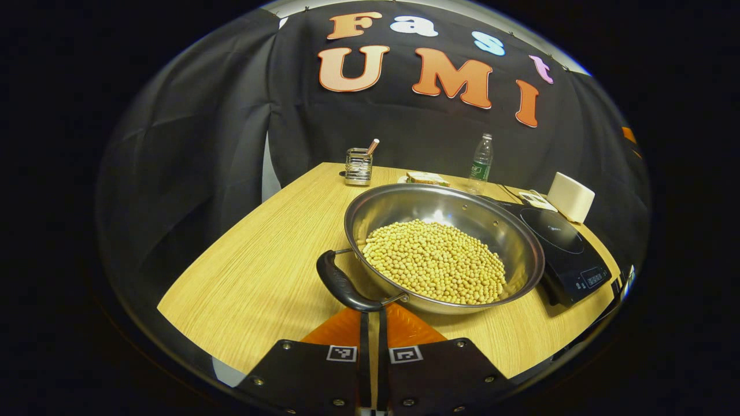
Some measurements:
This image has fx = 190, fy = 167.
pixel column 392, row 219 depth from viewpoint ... 31.9 centimetres
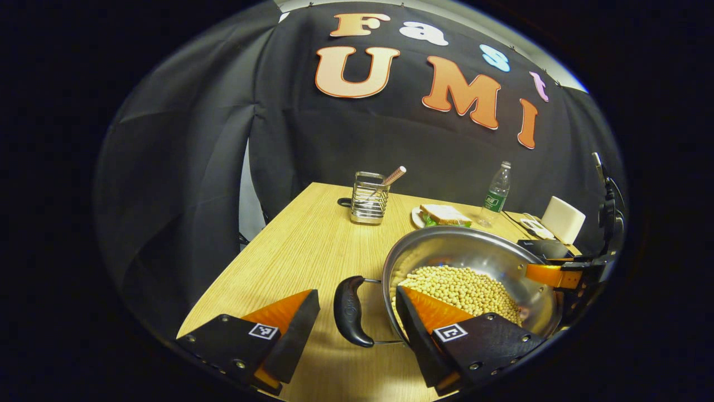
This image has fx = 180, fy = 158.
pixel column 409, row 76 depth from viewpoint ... 47.8 centimetres
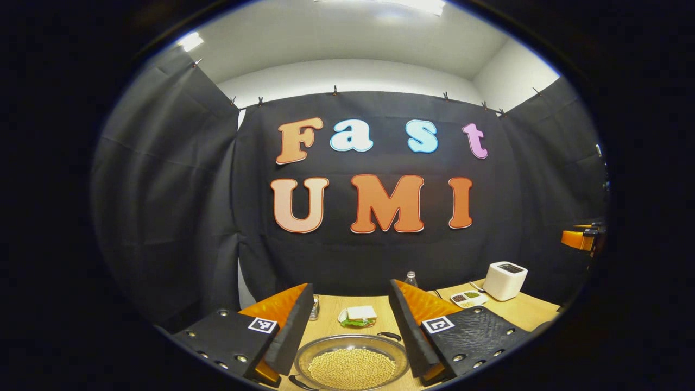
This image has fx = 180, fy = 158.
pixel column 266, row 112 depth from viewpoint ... 87.3 centimetres
